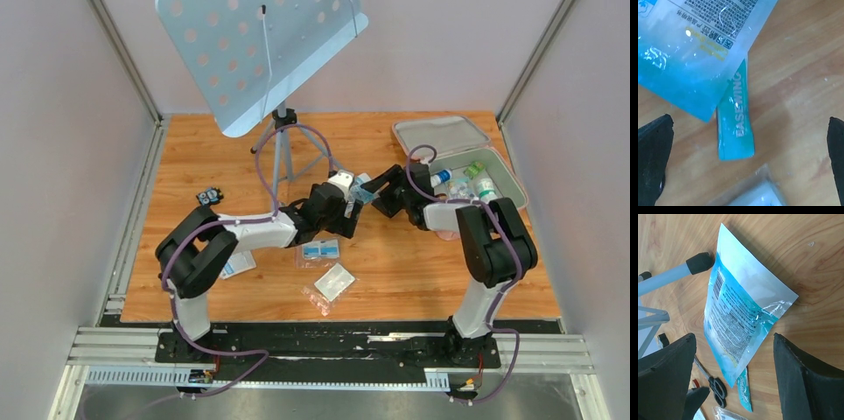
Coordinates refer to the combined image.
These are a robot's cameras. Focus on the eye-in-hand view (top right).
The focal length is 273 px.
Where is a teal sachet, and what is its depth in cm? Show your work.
Location: (736, 126)
Edges: (733, 75), (736, 158)
Apparent size = sqrt((736 - 733)^2 + (158 - 75)^2) = 83 px
Real size ≈ 5.7 cm
Depth = focal length * real size / apparent size = 273 * 5.7 / 83 = 18.7 cm
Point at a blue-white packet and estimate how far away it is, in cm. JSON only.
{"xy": [693, 19], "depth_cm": 17.9}
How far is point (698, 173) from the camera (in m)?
0.188
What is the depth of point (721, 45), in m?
0.184
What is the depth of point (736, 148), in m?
0.188
